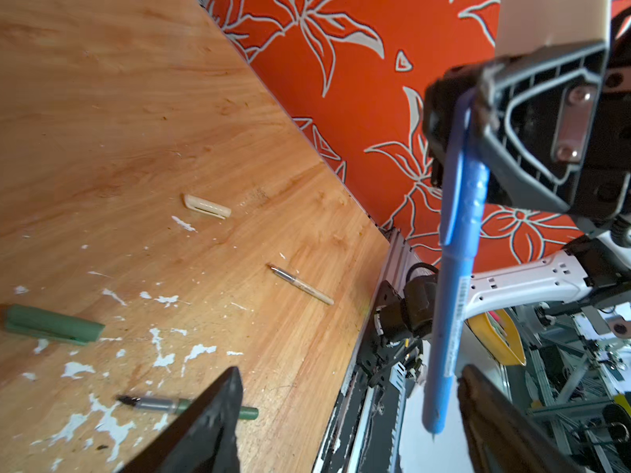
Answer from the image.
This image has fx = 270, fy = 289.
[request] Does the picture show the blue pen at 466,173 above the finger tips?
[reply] Yes.
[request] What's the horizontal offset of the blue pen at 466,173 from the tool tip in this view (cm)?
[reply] To be in line with the blue pen at 466,173, the fingertips should slide 4.2 cm to the right.
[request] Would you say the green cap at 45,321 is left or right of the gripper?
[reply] From the hand's current position, the green cap at 45,321 is to the left.
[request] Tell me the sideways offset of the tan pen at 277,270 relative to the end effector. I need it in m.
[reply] Lining my fingers up with the tan pen at 277,270 takes a sideways move of 0.102 m to the left.
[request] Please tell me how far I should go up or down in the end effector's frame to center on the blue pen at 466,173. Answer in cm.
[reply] The gripper's vertical error to the blue pen at 466,173, expressed in its own frame, is 6.2 cm up.
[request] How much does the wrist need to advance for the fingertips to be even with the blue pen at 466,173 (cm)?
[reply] Moving straight along its axis, the tool tip reaches the level of the blue pen at 466,173 after 2.9 cm.
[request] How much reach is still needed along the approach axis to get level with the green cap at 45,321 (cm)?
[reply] In the pointing direction, the distance still to close between the jaws and the green cap at 45,321 is 9.4 cm.
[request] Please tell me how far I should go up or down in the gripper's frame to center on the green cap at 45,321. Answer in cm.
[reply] For the arm to point straight at the green cap at 45,321, its up/down shift in gripper coordinates is 6.4 cm down.
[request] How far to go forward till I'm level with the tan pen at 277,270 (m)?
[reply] To be level with the tan pen at 277,270, the gripper must still advance 0.259 m.
